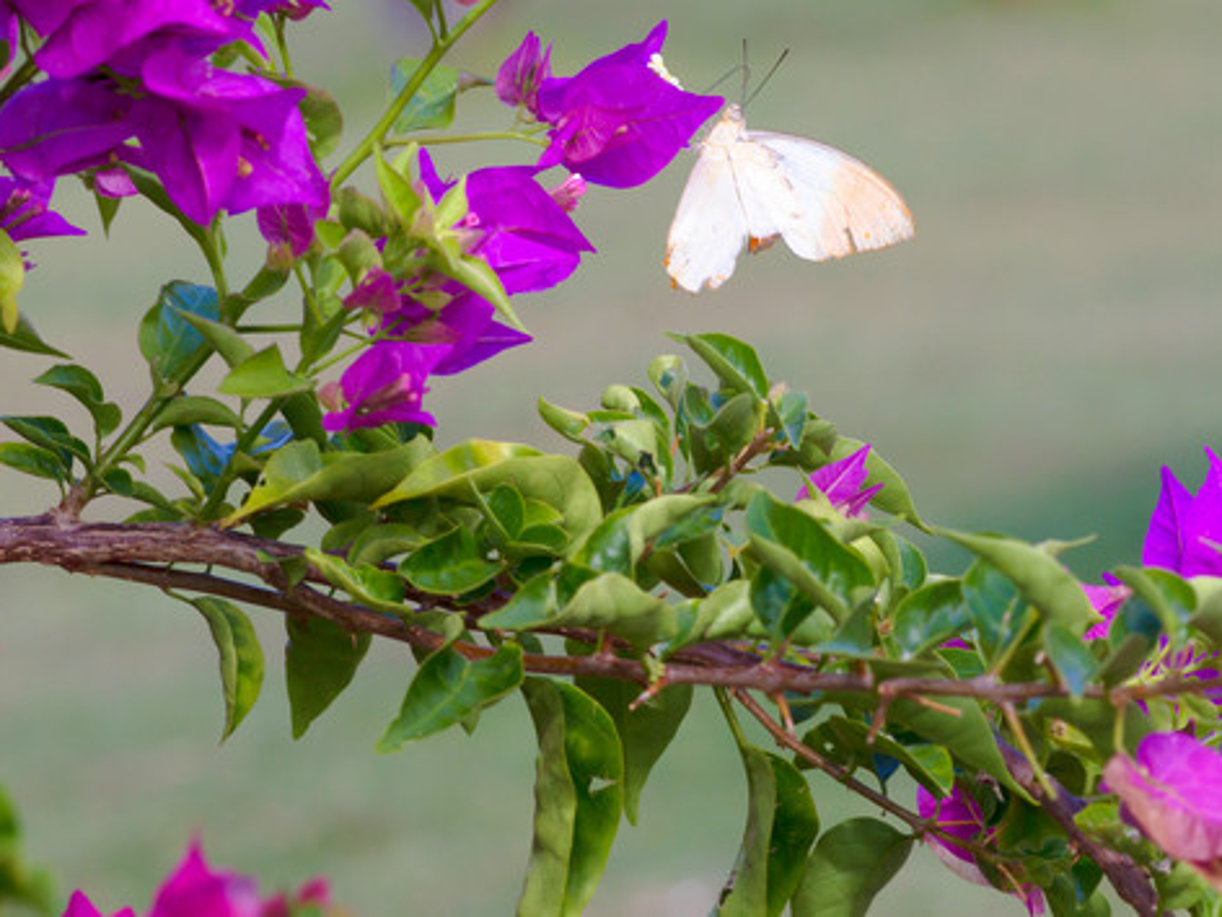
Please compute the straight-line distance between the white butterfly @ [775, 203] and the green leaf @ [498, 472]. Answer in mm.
roughly 127 mm

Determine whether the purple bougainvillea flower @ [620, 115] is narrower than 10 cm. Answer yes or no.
yes

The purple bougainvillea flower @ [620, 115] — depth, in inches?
roughly 30.7 in

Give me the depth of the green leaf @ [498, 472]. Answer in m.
roughly 0.764 m

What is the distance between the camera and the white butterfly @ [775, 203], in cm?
roughly 85.0 cm

